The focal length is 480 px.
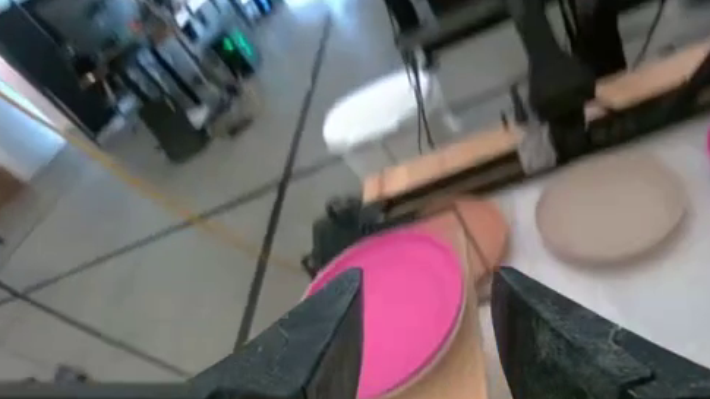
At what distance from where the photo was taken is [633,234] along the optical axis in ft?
1.83

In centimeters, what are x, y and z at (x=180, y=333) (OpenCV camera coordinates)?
(-84.5, 65.7, 234.2)

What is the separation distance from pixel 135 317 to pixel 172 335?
42.7 centimetres

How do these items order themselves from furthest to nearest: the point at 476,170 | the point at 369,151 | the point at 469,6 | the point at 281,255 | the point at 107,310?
the point at 107,310 → the point at 281,255 → the point at 369,151 → the point at 469,6 → the point at 476,170

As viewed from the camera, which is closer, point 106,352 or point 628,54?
point 628,54

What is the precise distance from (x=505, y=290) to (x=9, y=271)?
5.04 meters

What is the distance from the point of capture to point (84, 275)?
337.4cm

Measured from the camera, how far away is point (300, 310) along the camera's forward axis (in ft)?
0.27

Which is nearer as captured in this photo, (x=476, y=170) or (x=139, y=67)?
(x=476, y=170)

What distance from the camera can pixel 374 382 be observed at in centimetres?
39.8

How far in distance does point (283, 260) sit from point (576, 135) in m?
1.82

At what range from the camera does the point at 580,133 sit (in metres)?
0.70

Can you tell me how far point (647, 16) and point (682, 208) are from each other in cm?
52.8

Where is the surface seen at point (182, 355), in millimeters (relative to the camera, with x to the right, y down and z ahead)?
(-794, 724, 2215)

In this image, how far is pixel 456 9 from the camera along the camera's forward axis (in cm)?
99.5

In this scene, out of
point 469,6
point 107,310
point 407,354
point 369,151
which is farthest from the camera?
point 107,310

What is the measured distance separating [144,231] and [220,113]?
4.167 ft

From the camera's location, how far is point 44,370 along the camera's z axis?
9.002 feet

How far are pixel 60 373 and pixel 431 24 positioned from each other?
2662 mm

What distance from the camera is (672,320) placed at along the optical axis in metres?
0.48

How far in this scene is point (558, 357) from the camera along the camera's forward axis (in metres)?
0.07

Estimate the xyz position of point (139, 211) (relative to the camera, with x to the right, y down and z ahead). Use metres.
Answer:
(-1.618, 0.091, 3.673)
